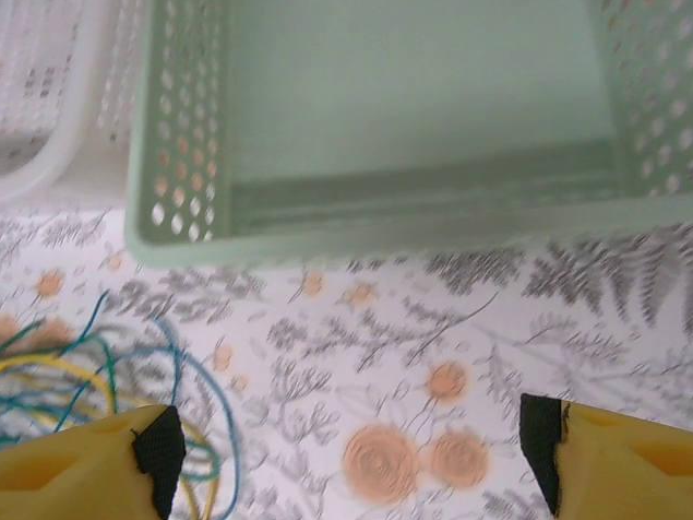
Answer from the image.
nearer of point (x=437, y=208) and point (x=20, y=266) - point (x=437, y=208)
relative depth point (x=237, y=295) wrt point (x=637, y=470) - 0.20 metres
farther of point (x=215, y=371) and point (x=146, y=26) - point (x=215, y=371)
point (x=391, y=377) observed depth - 0.23 metres
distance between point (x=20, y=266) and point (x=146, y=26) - 0.20 metres
